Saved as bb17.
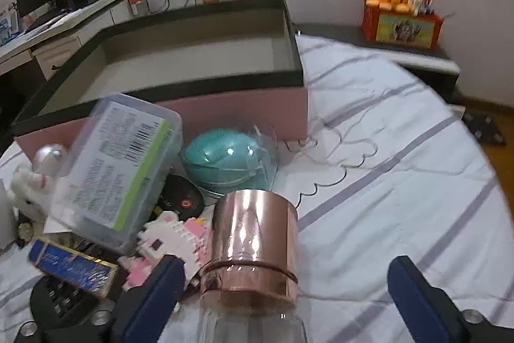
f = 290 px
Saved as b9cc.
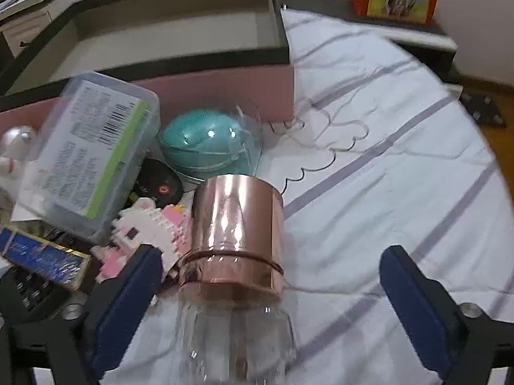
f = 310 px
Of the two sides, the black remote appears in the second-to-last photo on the left.
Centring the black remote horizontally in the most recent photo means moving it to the right.
